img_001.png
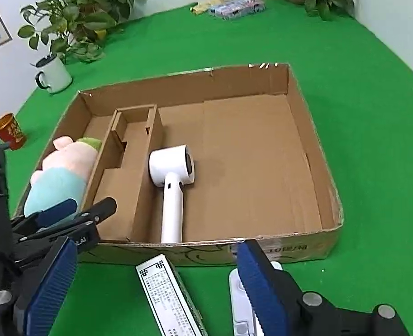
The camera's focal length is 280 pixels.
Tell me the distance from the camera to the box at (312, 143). Around 0.378 m.
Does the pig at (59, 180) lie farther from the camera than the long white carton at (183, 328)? Yes.
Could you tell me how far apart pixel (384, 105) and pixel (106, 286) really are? Somewhere around 0.594 m.
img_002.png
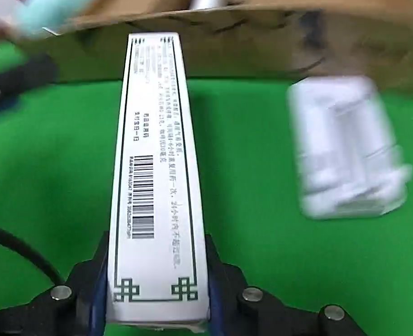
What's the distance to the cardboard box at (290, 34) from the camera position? Roughly 0.169 m.
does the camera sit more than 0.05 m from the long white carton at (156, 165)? Yes.
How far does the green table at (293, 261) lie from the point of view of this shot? That's 0.148 m.
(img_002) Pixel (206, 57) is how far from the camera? About 0.202 m from the camera.
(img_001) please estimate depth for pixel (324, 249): The depth is 0.295 m.
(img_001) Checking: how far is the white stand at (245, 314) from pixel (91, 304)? That's roughly 0.201 m.
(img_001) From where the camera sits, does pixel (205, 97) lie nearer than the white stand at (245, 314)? No.
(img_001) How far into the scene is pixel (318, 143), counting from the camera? The camera is 0.350 m from pixel (318, 143).
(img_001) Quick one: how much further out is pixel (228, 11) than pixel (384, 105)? Close to 0.393 m.
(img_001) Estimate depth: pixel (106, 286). Approximately 0.332 m.
